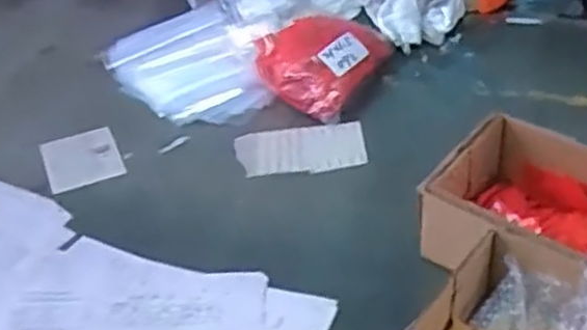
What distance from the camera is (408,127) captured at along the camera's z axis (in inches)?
36.74

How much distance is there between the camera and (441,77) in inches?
38.64

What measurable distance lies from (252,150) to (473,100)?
283 millimetres

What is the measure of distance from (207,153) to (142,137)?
82mm

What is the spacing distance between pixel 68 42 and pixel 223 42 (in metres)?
0.356

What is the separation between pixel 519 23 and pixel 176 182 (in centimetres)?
56.5

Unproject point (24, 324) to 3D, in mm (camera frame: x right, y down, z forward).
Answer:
(-255, 152, 749)

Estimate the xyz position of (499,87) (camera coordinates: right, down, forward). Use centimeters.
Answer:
(26.3, -9.9, 94.8)

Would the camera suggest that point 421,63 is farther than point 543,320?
Yes

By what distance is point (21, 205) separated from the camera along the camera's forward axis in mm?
879

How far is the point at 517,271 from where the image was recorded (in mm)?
645

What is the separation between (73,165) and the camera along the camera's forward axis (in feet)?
3.053

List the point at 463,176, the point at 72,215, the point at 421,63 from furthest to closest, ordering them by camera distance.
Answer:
the point at 421,63
the point at 72,215
the point at 463,176

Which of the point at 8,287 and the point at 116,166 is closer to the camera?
the point at 8,287

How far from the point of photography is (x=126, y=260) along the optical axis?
0.809 meters

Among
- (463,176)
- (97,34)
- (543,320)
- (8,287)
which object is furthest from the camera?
(97,34)

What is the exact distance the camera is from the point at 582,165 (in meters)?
0.737

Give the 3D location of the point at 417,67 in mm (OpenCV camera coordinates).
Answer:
(164, -129, 994)

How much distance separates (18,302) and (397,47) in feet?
1.871

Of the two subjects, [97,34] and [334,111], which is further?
[97,34]

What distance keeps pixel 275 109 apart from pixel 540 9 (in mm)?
462

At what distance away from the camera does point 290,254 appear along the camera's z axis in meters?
0.780

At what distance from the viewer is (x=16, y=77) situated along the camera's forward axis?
3.949ft
